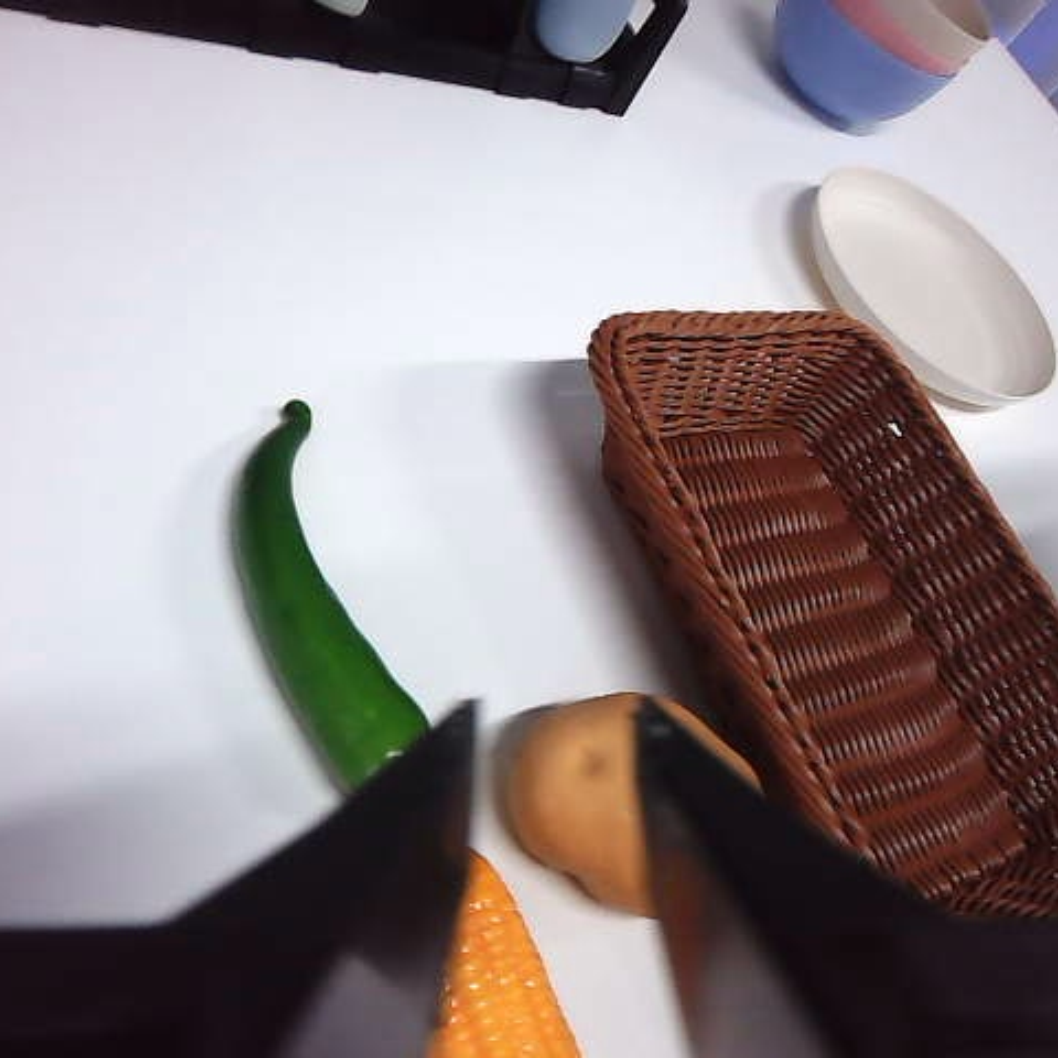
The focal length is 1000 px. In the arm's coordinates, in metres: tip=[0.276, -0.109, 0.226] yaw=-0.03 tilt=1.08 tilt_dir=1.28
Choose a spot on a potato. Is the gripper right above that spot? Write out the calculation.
Potato: pixel (596, 805)
Where the gripper would land: (238, 1039)
Error right in the picture: about 0.086 m
Error up in the picture: about 0.062 m
Picture right, in the arm's axes = (cos(yaw), sin(yaw)) = (cos(-0.03), sin(-0.03)) = (1.000, -0.030)
Picture up, in the arm's axes = (-sin(yaw), cos(yaw)) = (0.030, 1.000)
Move = error right * picture right + error up * picture up = 0.086 * (1.000, -0.030) + 0.062 * (0.030, 1.000) = (0.088, 0.059) m
Target = tip + move = (0.276, -0.109) + (0.088, 0.059) = (0.364, -0.050) m
Length of the move = sqrt(0.088^2 + 0.059^2) = 0.106 m
Lined up (within 0.02 m)? 0.106 >= 0.02, so no
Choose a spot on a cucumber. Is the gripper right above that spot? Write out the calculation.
Cucumber: pixel (322, 607)
Where the gripper would land: (238, 1039)
Error right in the picture: about -0.004 m
Error up in the picture: about 0.119 m
Picture right, in the arm's axes = (cos(yaw), sin(yaw)) = (cos(-0.03), sin(-0.03)) = (1.000, -0.030)
Picture up, in the arm's axes = (-sin(yaw), cos(yaw)) = (0.030, 1.000)
Move = error right * picture right + error up * picture up = -0.004 * (1.000, -0.030) + 0.119 * (0.030, 1.000) = (0.000, 0.119) m
Target = tip + move = (0.276, -0.109) + (0.000, 0.119) = (0.276, 0.010) m
Length of the move = sqrt(0.000^2 + 0.119^2) = 0.119 m
Lined up (within 0.02 m)? 0.119 >= 0.02, so no
